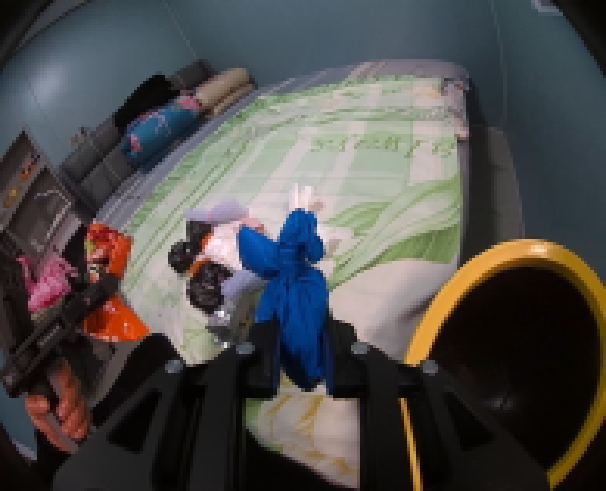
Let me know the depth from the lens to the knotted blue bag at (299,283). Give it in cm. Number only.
11.2
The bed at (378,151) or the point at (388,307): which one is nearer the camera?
point at (388,307)
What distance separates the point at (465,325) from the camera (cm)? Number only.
18.7
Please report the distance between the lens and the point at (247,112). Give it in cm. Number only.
107.3
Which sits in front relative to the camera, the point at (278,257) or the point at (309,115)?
point at (278,257)
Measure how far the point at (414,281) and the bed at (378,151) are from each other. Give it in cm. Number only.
30.0
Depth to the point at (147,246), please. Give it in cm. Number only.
57.9
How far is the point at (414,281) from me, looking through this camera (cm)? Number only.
25.4
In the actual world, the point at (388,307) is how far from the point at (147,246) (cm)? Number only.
65.2
